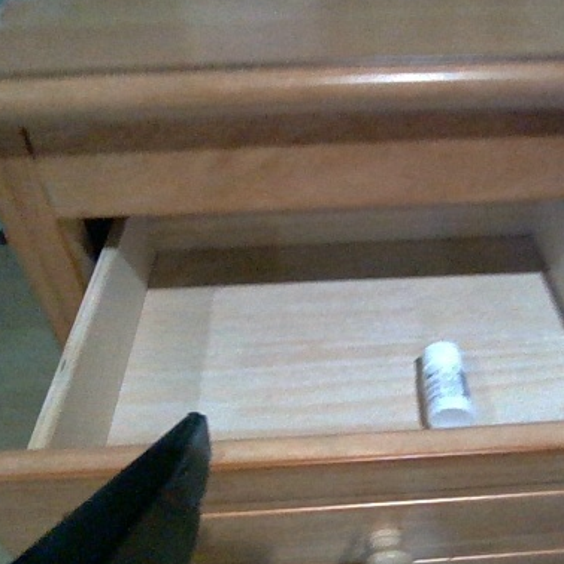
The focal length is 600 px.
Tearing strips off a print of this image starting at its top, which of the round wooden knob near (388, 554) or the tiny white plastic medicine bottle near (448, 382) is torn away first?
the tiny white plastic medicine bottle
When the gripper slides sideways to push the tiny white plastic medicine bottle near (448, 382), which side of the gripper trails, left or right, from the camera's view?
left
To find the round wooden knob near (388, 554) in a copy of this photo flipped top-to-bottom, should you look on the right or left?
right
